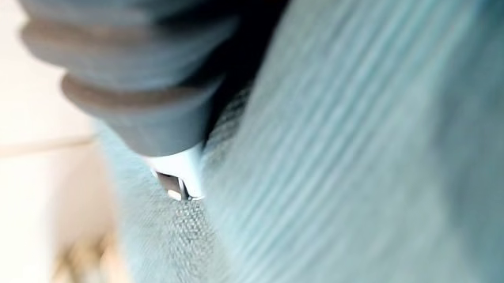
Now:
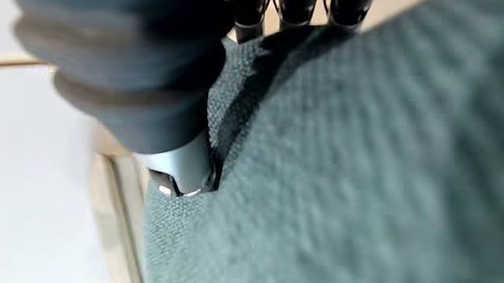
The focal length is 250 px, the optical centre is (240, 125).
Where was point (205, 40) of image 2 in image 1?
on the gripper
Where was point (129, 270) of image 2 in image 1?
out of view
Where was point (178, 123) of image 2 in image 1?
on the gripper
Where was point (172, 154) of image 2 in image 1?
on the gripper
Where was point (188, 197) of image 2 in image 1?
on the gripper
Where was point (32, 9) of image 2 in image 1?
on the gripper
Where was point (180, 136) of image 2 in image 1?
on the gripper
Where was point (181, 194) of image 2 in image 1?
on the gripper
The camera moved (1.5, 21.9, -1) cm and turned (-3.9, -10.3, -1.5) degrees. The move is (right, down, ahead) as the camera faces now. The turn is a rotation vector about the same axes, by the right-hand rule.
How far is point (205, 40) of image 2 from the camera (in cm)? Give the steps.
Same point in image 1: it moves with the camera, so can't triangulate
Depth by eye ≈ 5.5 cm
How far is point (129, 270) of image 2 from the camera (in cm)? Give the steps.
Same point in image 1: out of view, so can't triangulate
Depth by eye ≈ 59.3 cm
